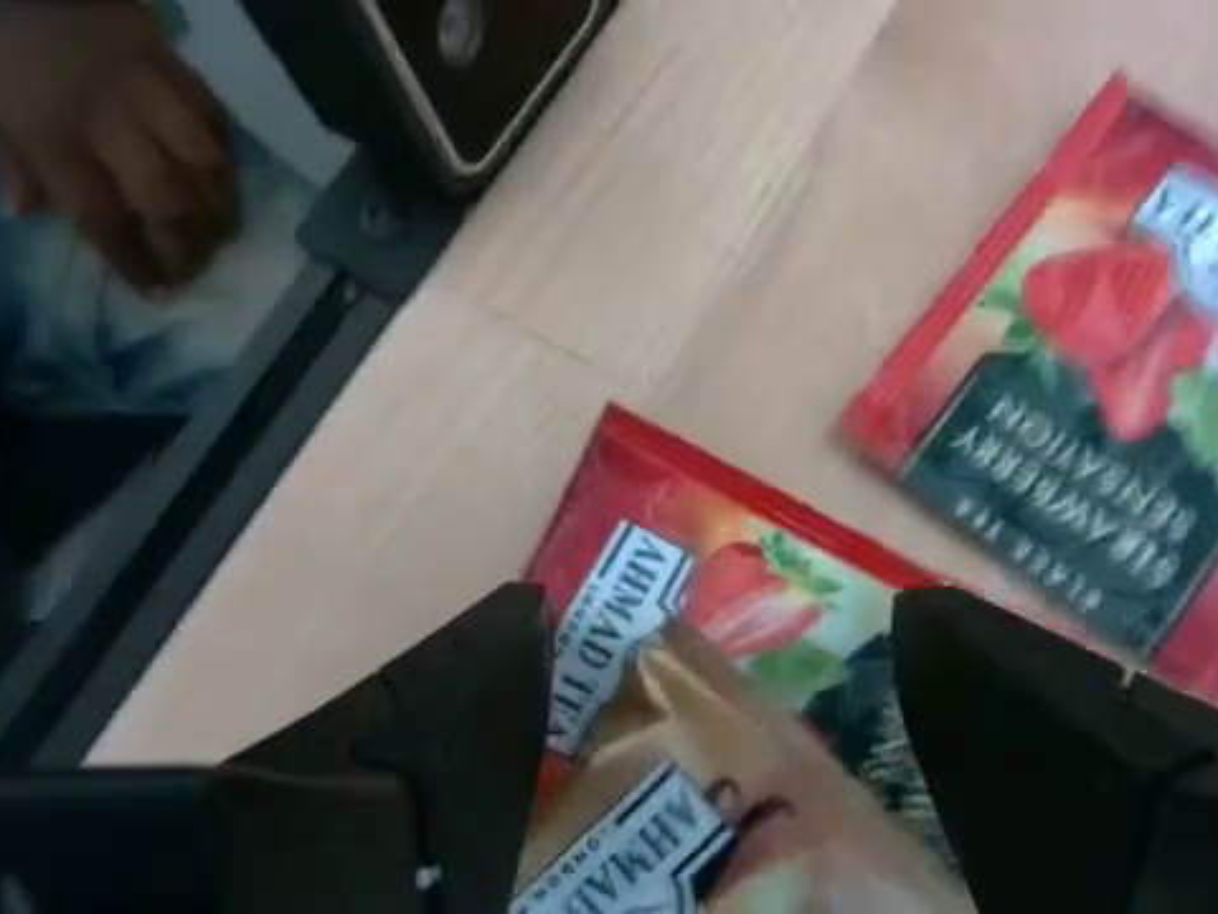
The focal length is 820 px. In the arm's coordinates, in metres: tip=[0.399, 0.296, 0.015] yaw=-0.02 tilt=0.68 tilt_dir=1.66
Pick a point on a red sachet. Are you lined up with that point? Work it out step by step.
Red sachet: at (694, 613)
Spot straight below the gripper: (722, 601)
Offset right in the picture ≈ -0.004 m
Offset up in the picture ≈ -0.001 m
Picture right, in the arm's axes = (cos(yaw), sin(yaw)) = (cos(-0.02), sin(-0.02)) = (1.000, -0.020)
Picture up, in the arm's axes = (-sin(yaw), cos(yaw)) = (0.020, 1.000)
Move = offset right × picture right + offset up × picture up = -0.004 × (1.000, -0.020) + (-0.001) × (0.020, 1.000) = (-0.004, -0.001) m
New position = tip + move = (0.399, 0.296) + (-0.004, -0.001) = (0.395, 0.295) m
Length of the move = √((-0.004)² + (-0.001)²) = 0.004 m
Lined up (within 0.02 m)? 0.004 < 0.02, so yes
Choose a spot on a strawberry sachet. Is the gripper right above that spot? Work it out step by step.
Strawberry sachet: at (1148, 382)
Spot straight below the gripper: (722, 601)
Offset right in the picture ≈ 0.062 m
Offset up in the picture ≈ 0.030 m
Picture right, in the arm's axes = (cos(yaw), sin(yaw)) = (cos(-0.02), sin(-0.02)) = (1.000, -0.020)
Picture up, in the arm's axes = (-sin(yaw), cos(yaw)) = (0.020, 1.000)
Move = offset right × picture right + offset up × picture up = 0.062 × (1.000, -0.020) + 0.030 × (0.020, 1.000) = (0.063, 0.029) m
New position = tip + move = (0.399, 0.296) + (0.063, 0.029) = (0.462, 0.325) m
Length of the move = √(0.063² + 0.029²) = 0.069 m
Lined up (within 0.02 m)? 0.069 ≥ 0.02, so no
